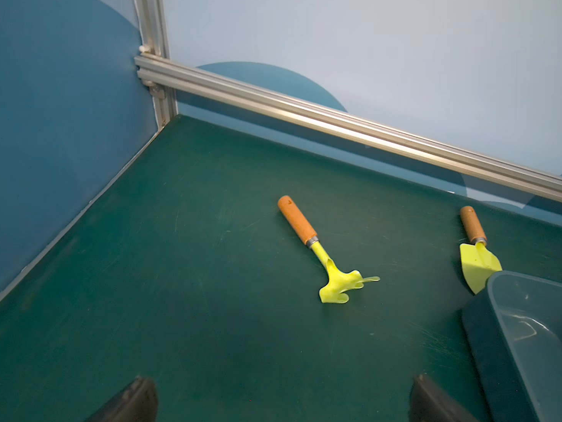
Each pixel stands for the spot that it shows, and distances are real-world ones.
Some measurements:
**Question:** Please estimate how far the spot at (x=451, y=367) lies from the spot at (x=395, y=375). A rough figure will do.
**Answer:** 7 centimeters.

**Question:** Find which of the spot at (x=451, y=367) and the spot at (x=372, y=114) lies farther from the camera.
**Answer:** The spot at (x=372, y=114).

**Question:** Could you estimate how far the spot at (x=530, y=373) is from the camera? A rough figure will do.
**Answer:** 29 centimeters.

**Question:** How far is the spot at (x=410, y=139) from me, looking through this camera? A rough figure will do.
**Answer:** 45 centimeters.

